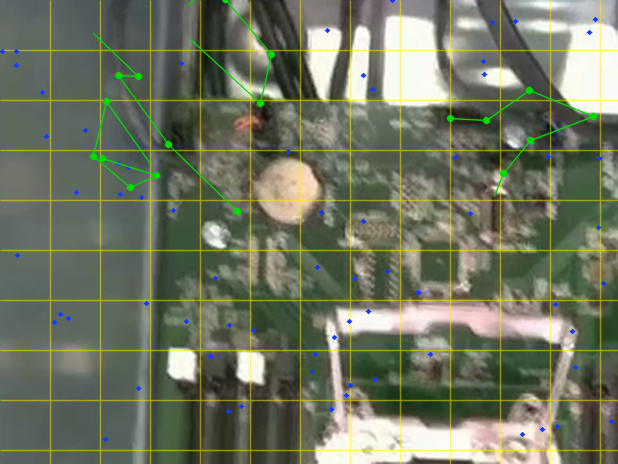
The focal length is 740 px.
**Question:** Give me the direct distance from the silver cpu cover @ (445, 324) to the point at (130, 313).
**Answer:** 96mm

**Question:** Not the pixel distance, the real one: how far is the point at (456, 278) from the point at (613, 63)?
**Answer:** 93mm

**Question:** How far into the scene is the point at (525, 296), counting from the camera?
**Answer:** 226mm

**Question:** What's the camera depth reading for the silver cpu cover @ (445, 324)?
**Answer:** 228mm

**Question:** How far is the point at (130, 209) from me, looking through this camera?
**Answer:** 224mm

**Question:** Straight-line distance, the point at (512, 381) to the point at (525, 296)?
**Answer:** 27mm

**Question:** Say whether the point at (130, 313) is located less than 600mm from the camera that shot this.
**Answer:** yes

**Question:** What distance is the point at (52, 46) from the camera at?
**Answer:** 177mm

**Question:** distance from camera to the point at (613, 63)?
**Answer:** 240mm

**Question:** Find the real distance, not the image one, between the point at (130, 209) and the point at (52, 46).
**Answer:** 59mm

